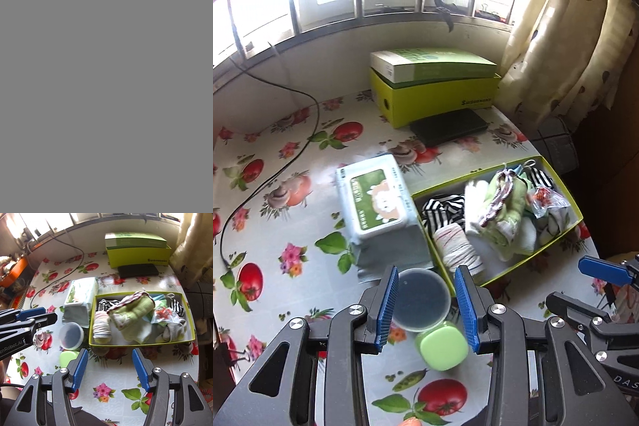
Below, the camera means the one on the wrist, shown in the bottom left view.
How far away from the viewer does the green open box seen at (189, 318) sit?
Approximately 21 cm.

Depth to the rolled striped sock seen at (101, 327), please.
Approximately 24 cm.

Does the gap between the lens and the surface at (150, 322) exceed 9 cm? True or false?
True.

Which is the far one, the surface at (113, 270) or the green soap case seen at (68, 357)?
The surface at (113, 270).

How far off is the round tub seen at (71, 335) from the surface at (126, 332)?
Approximately 13 cm.

From the camera's point of view, is the surface at (122, 315) or the round tub seen at (71, 335) farther away?
The round tub seen at (71, 335).

How far into the scene is the surface at (126, 332), counting from the camera?
Approximately 23 cm.

I want the one farther from the camera, the surface at (41, 345) or the green towel seen at (134, 311).
The surface at (41, 345).

